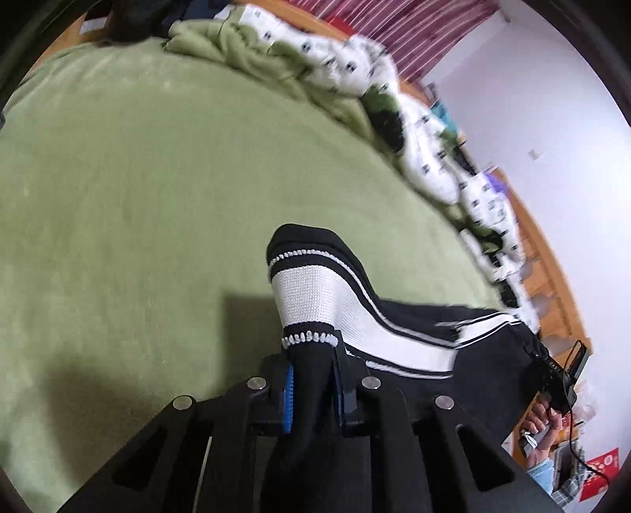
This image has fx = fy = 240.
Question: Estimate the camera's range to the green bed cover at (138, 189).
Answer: About 16.0 cm

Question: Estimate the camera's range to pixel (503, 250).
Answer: About 73.7 cm

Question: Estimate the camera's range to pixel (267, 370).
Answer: About 8.8 cm

